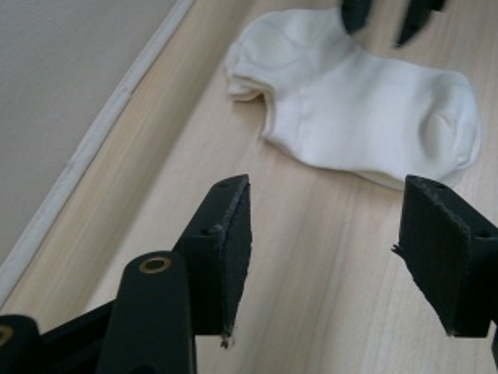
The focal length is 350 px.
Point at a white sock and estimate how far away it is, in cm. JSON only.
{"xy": [373, 116], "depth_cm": 20.5}
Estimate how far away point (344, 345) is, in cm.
15.9
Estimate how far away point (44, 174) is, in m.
0.166
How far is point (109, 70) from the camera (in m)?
0.187
